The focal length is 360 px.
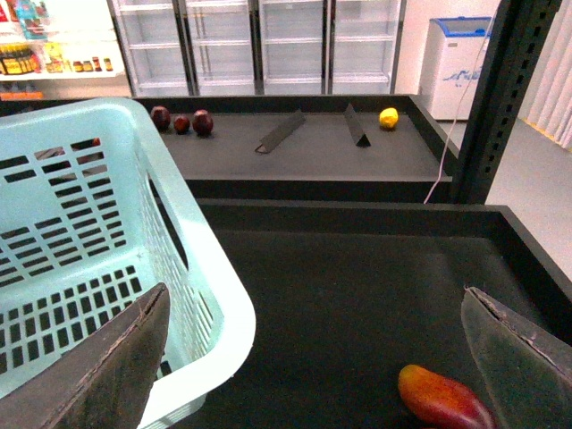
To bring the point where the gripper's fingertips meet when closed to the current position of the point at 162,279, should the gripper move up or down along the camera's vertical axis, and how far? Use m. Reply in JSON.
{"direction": "down", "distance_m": 0.040}

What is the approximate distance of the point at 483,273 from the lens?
0.686m

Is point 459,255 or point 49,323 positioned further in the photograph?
point 459,255

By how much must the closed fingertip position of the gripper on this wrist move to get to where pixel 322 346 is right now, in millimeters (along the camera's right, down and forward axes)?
(49, 178, 457)

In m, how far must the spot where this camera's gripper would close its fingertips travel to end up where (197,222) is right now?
0.154

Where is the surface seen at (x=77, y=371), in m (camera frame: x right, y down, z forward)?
(-0.039, 0.029, 0.066)

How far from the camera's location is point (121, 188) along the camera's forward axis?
37.7 centimetres

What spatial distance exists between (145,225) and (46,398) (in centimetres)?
34.2

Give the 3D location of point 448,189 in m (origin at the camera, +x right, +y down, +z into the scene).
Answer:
(0.390, -0.069, 0.852)

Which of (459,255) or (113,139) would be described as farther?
(459,255)

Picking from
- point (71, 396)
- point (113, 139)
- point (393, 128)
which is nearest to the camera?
point (71, 396)

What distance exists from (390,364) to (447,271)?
26.0 centimetres

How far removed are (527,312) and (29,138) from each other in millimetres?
741

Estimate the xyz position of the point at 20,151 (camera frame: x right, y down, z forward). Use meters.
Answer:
(-0.236, -0.060, 0.313)

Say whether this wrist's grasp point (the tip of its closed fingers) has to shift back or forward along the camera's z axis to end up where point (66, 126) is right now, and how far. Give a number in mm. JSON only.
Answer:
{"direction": "forward", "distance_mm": 222}

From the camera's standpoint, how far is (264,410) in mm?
472

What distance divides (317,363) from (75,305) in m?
0.336

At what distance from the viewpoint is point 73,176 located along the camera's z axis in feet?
1.155

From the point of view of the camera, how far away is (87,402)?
0.064 metres

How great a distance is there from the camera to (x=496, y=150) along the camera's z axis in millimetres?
734

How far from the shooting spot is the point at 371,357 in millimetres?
536

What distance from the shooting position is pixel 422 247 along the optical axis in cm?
75.3

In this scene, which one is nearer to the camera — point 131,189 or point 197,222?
point 197,222

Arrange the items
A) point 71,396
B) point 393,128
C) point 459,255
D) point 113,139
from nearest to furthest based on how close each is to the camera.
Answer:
point 71,396 < point 113,139 < point 459,255 < point 393,128

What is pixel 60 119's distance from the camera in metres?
0.318

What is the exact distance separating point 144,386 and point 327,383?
470 millimetres

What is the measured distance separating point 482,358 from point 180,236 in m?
0.190
